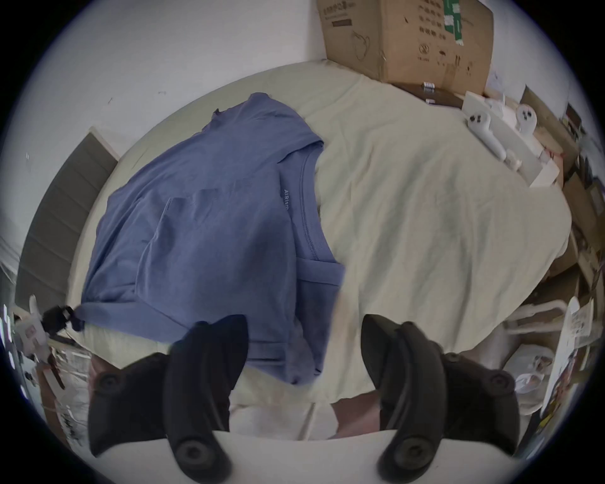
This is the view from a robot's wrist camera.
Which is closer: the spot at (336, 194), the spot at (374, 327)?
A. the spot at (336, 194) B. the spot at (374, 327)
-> B. the spot at (374, 327)
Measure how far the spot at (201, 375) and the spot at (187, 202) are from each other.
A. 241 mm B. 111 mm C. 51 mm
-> A. 241 mm
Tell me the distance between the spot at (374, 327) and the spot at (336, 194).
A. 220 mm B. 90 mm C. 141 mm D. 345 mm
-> C. 141 mm
